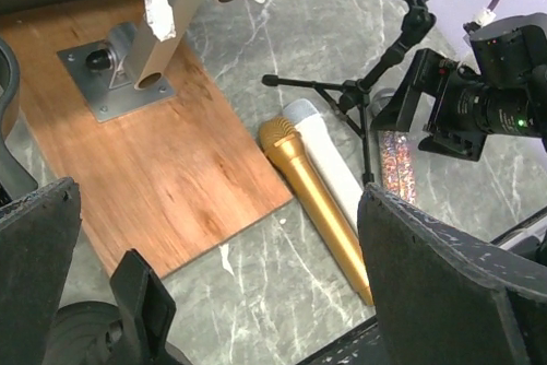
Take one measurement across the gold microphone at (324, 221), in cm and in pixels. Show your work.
Actual span ≈ 23.2 cm
Edge pixels: (269, 120), (371, 305)
Span in pixels = √((371 - 269)² + (305 - 120)²) = 211 px
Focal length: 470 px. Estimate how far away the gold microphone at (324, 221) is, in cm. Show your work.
Depth = focal length · actual span / span in pixels = 470 · 23.2 / 211 = 51.7 cm
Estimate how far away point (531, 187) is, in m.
0.741
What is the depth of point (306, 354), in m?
0.466
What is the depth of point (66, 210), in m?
0.136
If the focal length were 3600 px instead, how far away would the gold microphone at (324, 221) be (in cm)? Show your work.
Depth = focal length · actual span / span in pixels = 3600 · 23.2 / 211 = 395.8 cm
